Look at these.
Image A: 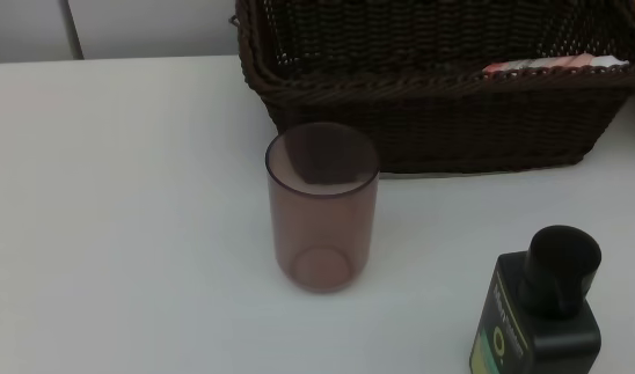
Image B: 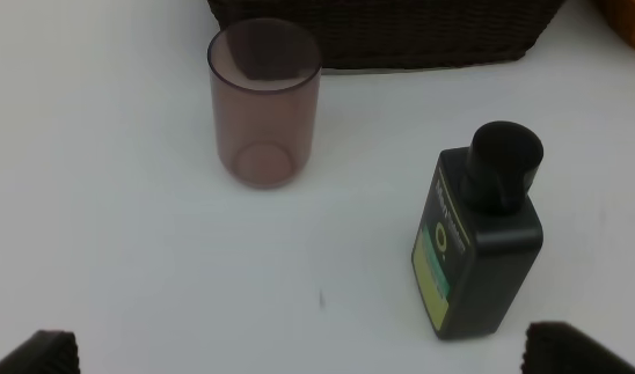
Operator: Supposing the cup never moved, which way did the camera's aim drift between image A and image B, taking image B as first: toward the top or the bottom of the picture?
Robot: The top
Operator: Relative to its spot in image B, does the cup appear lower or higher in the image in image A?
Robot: Lower
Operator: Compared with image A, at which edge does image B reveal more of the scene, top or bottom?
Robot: Bottom
